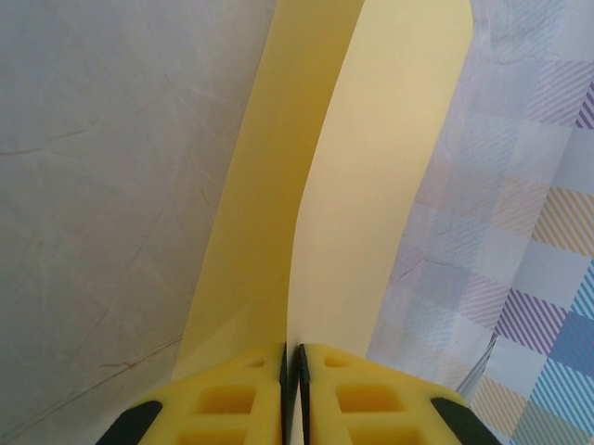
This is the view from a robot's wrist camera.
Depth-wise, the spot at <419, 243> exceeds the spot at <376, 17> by 3.6in.
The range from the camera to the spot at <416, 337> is 10.1in.
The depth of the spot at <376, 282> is 6.7in.
